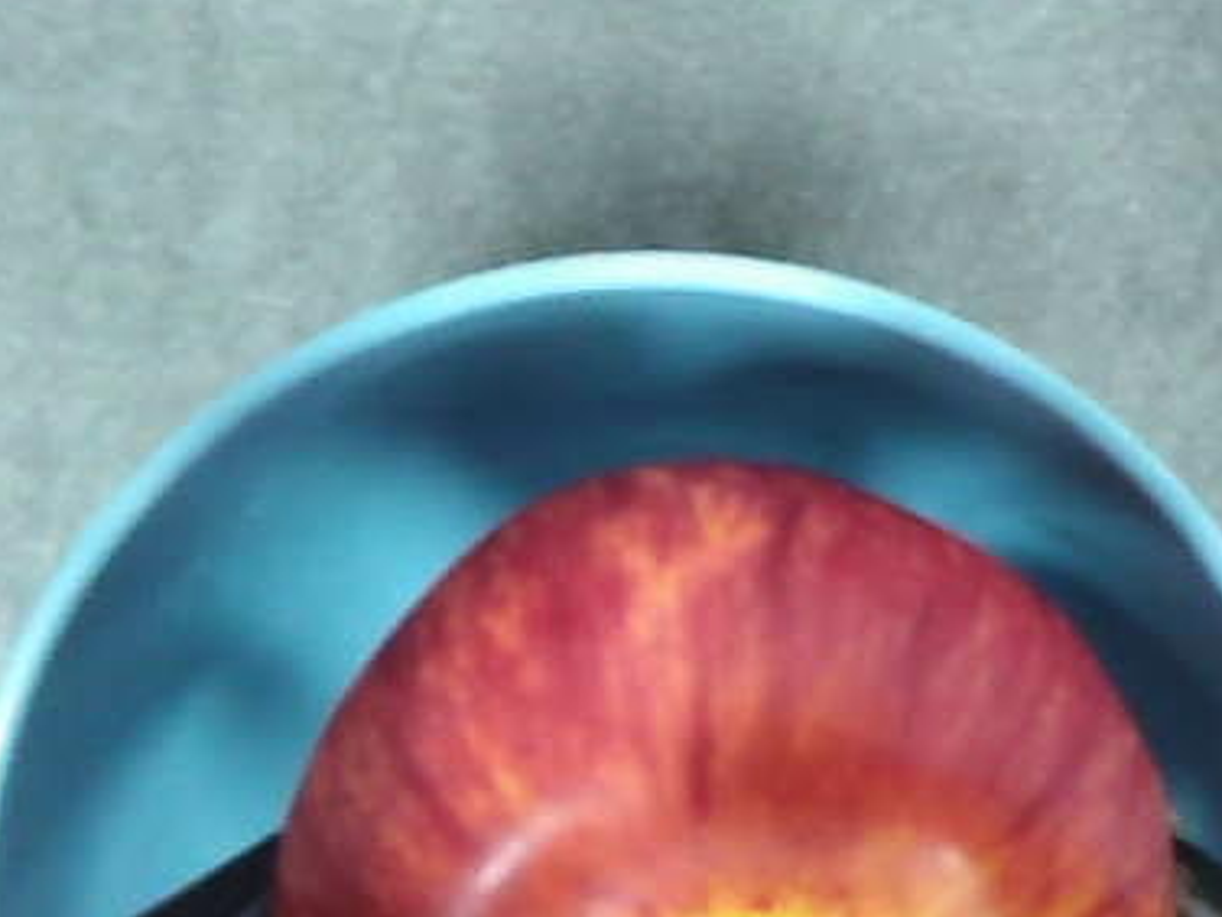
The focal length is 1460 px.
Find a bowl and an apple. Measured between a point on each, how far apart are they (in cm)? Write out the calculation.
Bowl: at (206, 622), depth ≈ 14.9 cm
Apple: at (726, 856), depth ≈ 9.2 cm
Gap in the image plane ≈ 5.5 cm
Depth gap = 14.9 − 9.2 = 5.7 cm
Distance = √(gap in the image plane² + depth gap²) = √(5.5² + 5.7²) = 7.9 cm
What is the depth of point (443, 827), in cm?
9.3
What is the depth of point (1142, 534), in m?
0.143
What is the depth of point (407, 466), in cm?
15.3
